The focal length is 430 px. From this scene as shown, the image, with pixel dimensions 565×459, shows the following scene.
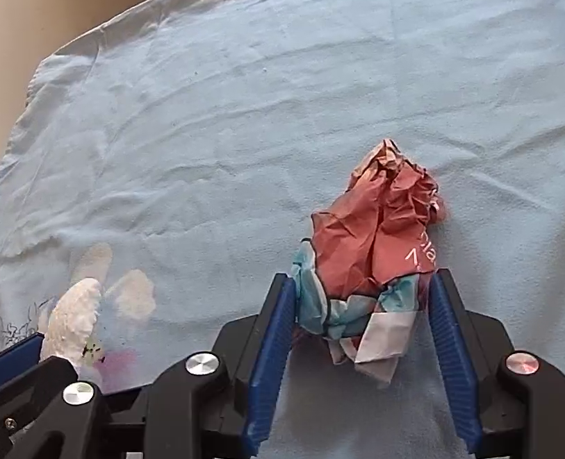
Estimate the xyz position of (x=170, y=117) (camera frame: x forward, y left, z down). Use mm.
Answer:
(262, 73, -69)

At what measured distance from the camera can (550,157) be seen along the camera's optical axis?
134mm

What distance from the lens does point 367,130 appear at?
7.22 inches

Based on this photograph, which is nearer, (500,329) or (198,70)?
(500,329)

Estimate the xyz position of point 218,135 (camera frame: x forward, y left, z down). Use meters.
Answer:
(0.230, 0.036, -0.050)

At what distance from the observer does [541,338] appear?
109 millimetres

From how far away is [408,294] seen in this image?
0.118m

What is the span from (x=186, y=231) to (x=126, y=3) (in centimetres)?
129.6

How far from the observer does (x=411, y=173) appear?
5.24 inches

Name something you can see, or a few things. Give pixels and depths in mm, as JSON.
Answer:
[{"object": "crumpled paper wad", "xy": [379, 229], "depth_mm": 128}]

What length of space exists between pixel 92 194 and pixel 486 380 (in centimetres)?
25.6

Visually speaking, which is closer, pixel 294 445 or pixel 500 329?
pixel 500 329

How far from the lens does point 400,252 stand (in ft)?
0.403

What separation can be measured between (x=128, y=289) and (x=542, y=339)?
0.598ft

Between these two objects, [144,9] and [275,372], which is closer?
[275,372]

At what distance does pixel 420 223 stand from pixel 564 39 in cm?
12.2

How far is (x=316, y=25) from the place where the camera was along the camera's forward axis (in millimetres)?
240

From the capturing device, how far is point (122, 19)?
368 millimetres
